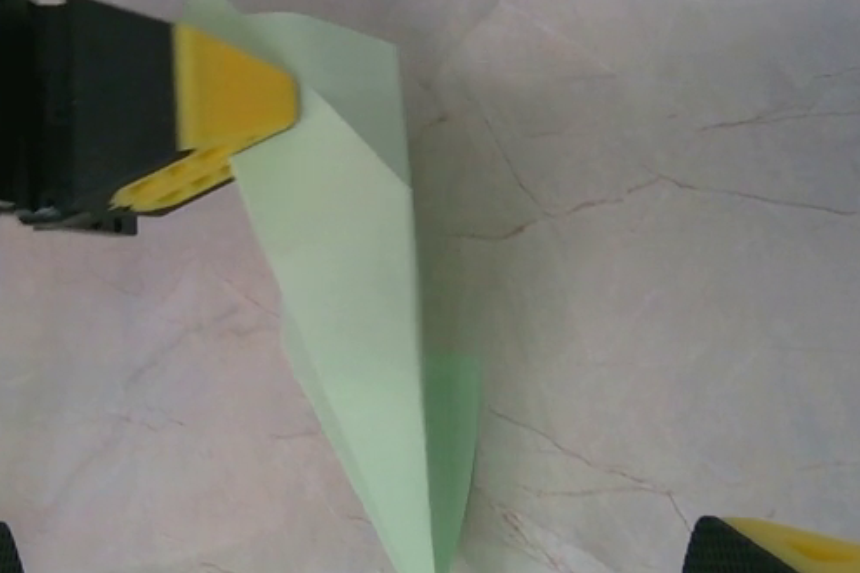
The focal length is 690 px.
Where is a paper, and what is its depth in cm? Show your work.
Location: (324, 186)
Endpoints: (283, 14), (451, 563)
Span in pixels = √((451 − 283)² + (563 − 14)²) = 574 px
Physical span ≈ 17.3 cm
Distance = focal length × physical span ÷ span in pixels = 690 × 17.3 ÷ 574 = 20.8 cm
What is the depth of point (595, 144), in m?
0.205
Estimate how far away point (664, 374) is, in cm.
18.4
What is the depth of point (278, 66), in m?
0.208
